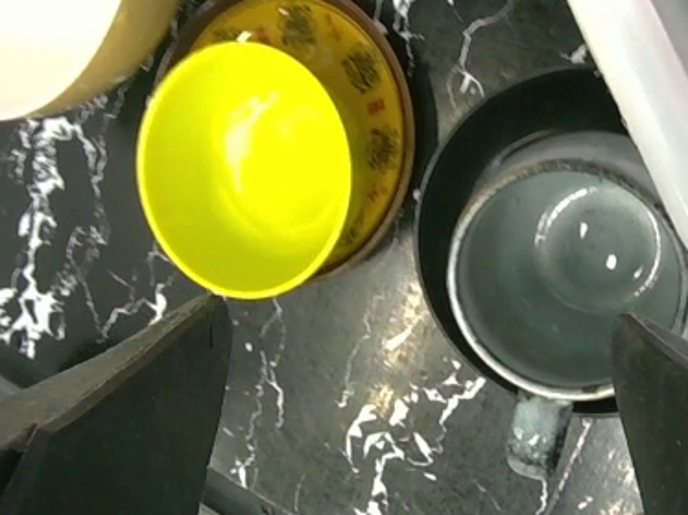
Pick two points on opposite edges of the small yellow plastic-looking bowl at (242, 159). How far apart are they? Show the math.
True span ≈ 11.2 cm
Opposite edges: (244, 43), (244, 298)
Span in the image = 298 - 43 = 255 px
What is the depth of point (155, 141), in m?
0.34
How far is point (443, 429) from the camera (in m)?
0.36
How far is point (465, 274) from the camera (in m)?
0.25
